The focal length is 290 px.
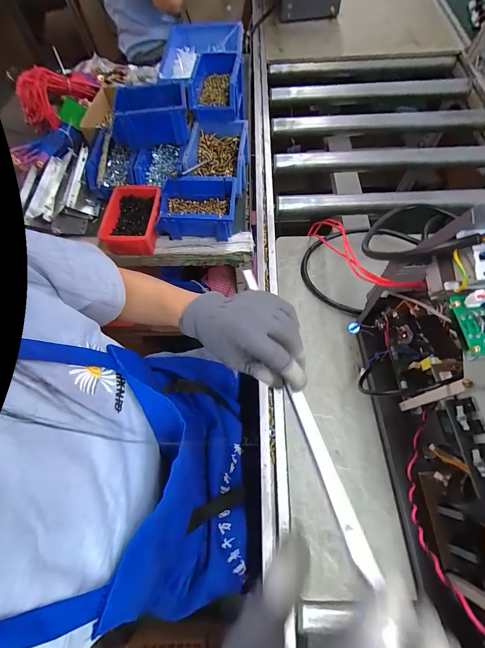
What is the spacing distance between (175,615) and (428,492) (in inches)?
17.15

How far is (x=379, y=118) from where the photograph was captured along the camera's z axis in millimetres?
804

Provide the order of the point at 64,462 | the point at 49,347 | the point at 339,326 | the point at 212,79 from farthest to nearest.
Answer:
the point at 212,79
the point at 339,326
the point at 49,347
the point at 64,462

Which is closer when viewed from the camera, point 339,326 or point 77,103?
point 339,326

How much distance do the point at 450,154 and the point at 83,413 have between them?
3.220 ft

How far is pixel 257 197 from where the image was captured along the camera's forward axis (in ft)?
2.23

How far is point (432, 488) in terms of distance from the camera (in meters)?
0.41

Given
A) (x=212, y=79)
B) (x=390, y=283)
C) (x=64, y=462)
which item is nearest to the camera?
(x=64, y=462)

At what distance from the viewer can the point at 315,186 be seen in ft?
2.69

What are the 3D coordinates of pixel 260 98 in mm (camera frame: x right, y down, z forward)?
(49, -615, 795)

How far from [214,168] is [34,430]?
61.0cm

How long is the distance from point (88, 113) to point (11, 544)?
93.1 centimetres

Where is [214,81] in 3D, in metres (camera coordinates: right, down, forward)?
(-0.067, -0.576, 0.693)

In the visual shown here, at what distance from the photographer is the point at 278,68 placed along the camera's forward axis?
3.053ft

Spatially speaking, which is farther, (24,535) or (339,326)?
(339,326)

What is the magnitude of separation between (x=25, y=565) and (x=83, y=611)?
0.06 m

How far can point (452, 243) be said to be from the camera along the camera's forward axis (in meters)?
0.29

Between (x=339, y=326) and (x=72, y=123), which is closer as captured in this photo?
(x=339, y=326)

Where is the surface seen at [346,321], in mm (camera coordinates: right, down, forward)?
(193, -4, 542)

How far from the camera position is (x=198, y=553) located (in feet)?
1.48

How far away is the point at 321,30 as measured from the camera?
0.99 m

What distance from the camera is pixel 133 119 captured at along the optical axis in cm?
57.8

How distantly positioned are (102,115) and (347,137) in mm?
668
